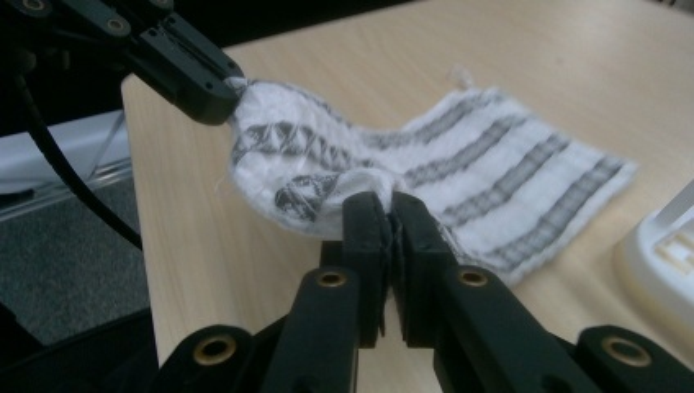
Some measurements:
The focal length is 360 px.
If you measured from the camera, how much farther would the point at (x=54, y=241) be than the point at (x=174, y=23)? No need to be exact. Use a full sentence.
Taking the point at (x=174, y=23) as the reference, the point at (x=54, y=241) is farther away by 30 inches.

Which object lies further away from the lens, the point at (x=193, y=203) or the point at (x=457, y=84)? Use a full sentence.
In terms of distance to the camera, between the point at (x=193, y=203) and the point at (x=457, y=84) the larger belongs to the point at (x=457, y=84).

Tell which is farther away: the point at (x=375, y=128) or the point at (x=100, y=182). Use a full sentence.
Looking at the point at (x=375, y=128) and the point at (x=100, y=182), the one further back is the point at (x=100, y=182).

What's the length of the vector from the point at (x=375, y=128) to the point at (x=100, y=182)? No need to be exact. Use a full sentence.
The point at (x=375, y=128) and the point at (x=100, y=182) sit about 40 inches from each other.

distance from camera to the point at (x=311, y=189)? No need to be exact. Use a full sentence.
Looking through the camera, the point at (x=311, y=189) is about 4 inches away.

